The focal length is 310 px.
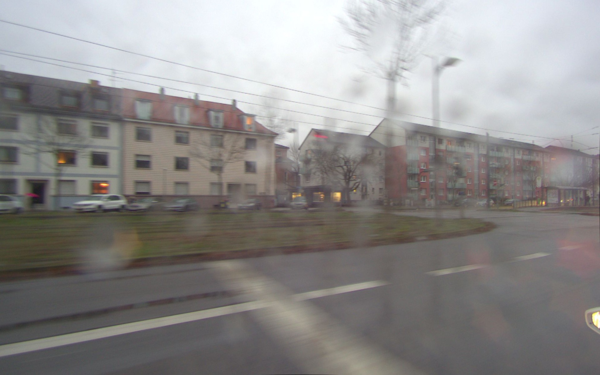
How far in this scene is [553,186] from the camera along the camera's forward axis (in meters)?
41.0

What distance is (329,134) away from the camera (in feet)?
30.8

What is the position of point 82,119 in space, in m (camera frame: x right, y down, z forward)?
(-23.28, -7.14, 32.65)

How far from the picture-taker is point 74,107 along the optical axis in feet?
106

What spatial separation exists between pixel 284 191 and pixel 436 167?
6748 cm

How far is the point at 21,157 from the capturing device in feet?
99.0

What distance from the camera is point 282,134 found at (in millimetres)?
21261

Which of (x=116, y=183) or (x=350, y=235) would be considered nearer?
(x=350, y=235)

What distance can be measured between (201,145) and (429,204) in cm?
3433

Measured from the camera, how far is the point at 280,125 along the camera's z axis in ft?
66.3

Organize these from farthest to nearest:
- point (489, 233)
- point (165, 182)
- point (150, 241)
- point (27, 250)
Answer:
point (165, 182)
point (489, 233)
point (150, 241)
point (27, 250)

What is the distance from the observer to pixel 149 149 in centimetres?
3580

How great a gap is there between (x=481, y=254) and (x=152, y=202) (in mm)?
26116

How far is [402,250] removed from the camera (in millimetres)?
7795

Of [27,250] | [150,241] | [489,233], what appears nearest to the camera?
[27,250]

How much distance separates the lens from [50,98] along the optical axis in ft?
106

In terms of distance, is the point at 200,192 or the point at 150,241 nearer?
the point at 150,241

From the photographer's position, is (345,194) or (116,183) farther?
(345,194)

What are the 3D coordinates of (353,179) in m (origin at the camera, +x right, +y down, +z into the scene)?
(10.25, -2.06, 61.66)

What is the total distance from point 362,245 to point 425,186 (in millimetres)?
60738

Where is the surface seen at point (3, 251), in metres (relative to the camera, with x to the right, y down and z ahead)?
(-5.72, 1.13, 5.89)

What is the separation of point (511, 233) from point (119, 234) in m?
12.8

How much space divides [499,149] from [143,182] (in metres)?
82.5
